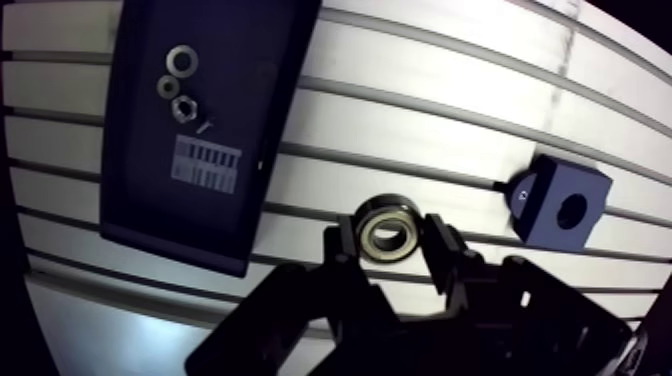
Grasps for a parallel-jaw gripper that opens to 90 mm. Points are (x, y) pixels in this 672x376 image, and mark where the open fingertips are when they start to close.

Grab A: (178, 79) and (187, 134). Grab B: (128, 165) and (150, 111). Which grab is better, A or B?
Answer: A

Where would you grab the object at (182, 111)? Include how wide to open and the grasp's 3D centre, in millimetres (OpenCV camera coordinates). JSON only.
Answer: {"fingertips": [[188, 85], [188, 128]], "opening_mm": 31, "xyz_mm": [-93, -59, 253]}

